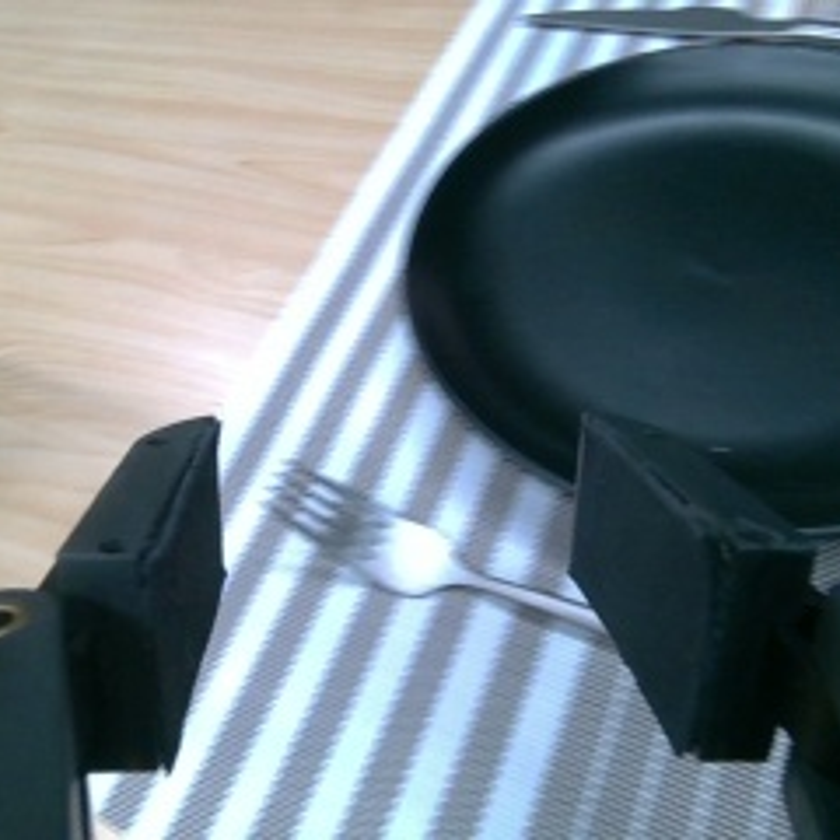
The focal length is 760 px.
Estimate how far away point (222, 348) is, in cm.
31.0
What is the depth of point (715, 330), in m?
0.251
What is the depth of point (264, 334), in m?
0.308
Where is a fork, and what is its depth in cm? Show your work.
Position in the image: (411, 558)
Edge pixels: (412, 595), (441, 532)
Size in pixels = sqrt((441 - 412)**2 + (595 - 532)**2) = 69 px
True size ~ 2.3 cm
Depth = focal length * true size / size in pixels = 760 * 2.3 / 69 = 25.3 cm
